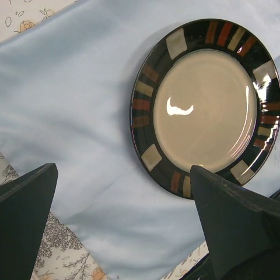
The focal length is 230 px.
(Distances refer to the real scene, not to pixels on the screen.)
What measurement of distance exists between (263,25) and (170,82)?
0.171 metres

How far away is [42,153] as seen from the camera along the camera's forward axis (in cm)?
24.8

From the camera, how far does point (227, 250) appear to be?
0.099 meters

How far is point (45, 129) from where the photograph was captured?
246mm

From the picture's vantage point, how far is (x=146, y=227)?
0.310m

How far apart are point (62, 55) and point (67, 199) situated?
164 millimetres

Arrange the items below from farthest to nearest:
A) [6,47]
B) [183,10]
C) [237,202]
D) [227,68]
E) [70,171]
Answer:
[227,68], [183,10], [70,171], [6,47], [237,202]

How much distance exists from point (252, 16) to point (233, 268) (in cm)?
33.8

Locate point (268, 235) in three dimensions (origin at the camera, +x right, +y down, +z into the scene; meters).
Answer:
(0.039, 0.029, 0.072)

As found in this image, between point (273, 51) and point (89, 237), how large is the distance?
362 mm

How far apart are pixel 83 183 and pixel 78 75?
0.125m

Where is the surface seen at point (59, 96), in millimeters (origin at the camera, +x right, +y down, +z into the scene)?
(-88, -48, 247)

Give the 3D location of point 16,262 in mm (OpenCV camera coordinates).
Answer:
(-53, 52, 93)

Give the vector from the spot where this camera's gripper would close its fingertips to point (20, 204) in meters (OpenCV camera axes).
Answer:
(-0.041, 0.009, -0.053)

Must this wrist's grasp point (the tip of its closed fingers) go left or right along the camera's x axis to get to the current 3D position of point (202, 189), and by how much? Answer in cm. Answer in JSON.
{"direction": "right", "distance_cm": 4.6}

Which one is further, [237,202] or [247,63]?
[247,63]

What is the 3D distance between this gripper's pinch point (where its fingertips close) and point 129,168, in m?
0.138

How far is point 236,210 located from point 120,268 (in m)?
0.265

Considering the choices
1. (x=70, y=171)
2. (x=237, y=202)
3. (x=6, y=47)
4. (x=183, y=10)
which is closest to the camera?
(x=237, y=202)

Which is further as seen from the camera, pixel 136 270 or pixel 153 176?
pixel 136 270

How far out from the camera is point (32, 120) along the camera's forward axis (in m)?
0.240

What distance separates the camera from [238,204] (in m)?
0.090

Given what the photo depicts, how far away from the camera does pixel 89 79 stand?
0.256 meters

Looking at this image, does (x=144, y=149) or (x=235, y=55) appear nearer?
(x=144, y=149)

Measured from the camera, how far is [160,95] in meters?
0.276

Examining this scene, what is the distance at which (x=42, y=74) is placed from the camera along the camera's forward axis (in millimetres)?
238

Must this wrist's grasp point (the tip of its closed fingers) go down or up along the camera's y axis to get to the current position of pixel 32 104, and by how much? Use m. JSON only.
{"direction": "up", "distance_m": 0.057}
